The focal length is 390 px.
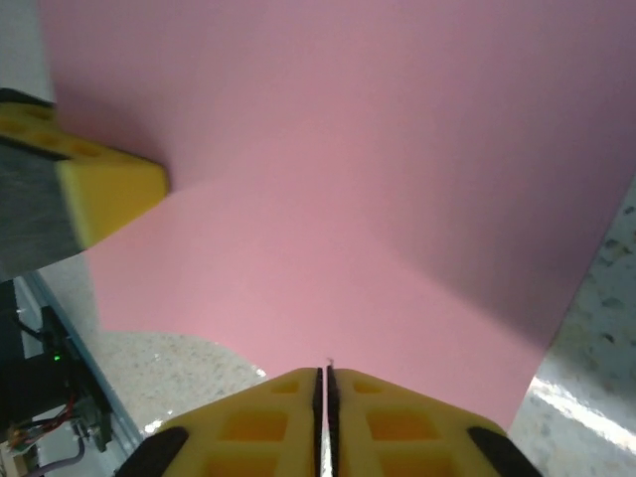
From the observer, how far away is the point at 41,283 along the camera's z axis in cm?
51.4

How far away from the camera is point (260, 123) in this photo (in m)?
0.144

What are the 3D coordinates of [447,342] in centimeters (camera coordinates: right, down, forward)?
(3.8, 3.0, 11.6)

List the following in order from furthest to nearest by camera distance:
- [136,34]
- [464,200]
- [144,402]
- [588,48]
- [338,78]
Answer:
1. [144,402]
2. [136,34]
3. [338,78]
4. [464,200]
5. [588,48]

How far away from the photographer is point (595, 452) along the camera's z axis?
0.306ft

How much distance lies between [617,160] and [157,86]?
149 millimetres

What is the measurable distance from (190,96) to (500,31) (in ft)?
0.358

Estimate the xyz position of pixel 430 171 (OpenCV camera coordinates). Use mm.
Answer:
(31, -20, 110)

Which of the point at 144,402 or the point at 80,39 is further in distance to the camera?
the point at 144,402

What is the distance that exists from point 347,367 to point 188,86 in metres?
0.122

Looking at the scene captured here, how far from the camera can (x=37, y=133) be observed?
0.136 meters

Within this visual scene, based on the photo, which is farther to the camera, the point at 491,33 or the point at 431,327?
the point at 431,327

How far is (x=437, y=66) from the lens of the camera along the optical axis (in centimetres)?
10.3

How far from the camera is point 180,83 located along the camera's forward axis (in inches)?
5.82

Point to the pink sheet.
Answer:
(348, 179)

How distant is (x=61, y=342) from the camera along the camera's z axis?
444 mm

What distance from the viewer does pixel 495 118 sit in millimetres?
95

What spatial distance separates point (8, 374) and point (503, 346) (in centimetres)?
47.8
